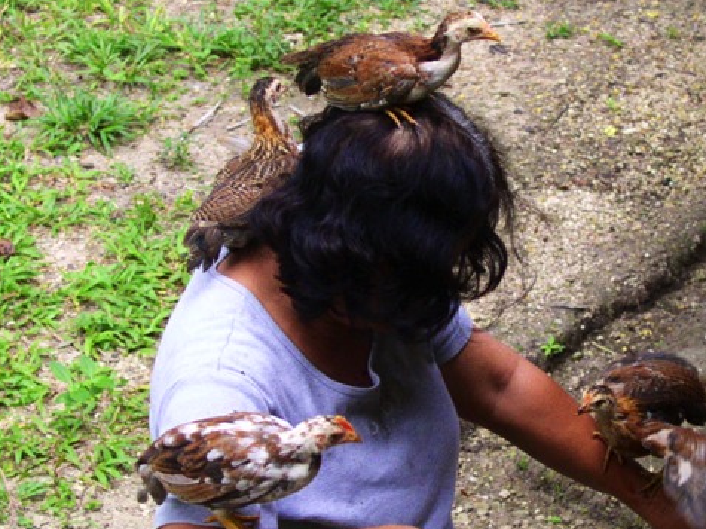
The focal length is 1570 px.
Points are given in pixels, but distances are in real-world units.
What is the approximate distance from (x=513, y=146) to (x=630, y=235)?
72cm

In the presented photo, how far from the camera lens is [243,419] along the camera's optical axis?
7.68 ft

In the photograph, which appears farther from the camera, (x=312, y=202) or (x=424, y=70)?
(x=424, y=70)

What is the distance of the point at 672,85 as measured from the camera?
6.82 m

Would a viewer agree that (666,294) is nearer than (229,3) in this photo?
Yes

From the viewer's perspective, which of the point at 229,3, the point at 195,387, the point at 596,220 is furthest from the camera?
the point at 229,3

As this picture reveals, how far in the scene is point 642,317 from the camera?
5743 millimetres

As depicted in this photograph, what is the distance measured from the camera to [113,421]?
210 inches

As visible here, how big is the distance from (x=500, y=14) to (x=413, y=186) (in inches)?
200

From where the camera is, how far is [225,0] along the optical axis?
25.0 feet

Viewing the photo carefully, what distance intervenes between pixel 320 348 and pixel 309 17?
4809 mm

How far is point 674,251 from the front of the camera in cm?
592

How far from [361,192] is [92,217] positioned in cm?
402

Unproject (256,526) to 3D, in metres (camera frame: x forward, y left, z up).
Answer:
(2.44, 0.15, -0.41)

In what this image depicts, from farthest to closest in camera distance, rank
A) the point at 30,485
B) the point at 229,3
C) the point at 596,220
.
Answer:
the point at 229,3 → the point at 596,220 → the point at 30,485

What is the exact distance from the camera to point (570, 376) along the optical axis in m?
5.44

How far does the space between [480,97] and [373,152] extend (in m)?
4.47

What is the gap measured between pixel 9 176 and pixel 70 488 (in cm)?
189

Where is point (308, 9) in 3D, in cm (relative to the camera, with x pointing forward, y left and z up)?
(730, 20, 117)

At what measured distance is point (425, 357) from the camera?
279cm

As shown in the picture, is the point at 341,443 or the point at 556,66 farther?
the point at 556,66

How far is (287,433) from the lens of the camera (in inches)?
95.4

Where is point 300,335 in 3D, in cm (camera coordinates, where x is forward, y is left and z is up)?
(260, 9, -12)
